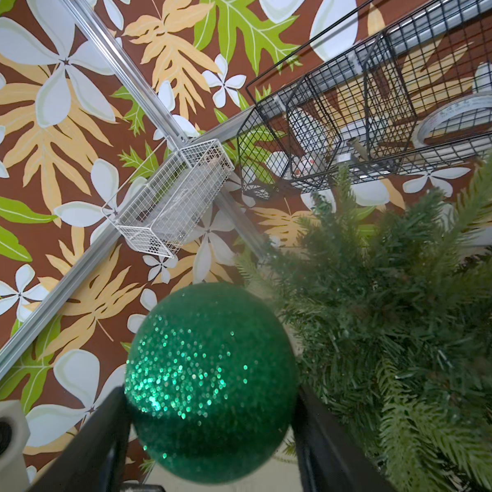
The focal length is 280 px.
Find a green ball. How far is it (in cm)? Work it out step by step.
Pixel: (211, 371)
Opposite edges: (129, 407), (294, 359)
Size in pixels = √((294 - 129)² + (407 - 359)²) = 172 px
Actual size ≈ 5.2 cm
Distance = focal length × actual size / size in pixels = 280 × 5.2 / 172 = 8.5 cm
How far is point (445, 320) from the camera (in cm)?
17.4
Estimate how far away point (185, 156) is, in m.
0.728
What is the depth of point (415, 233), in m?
0.186
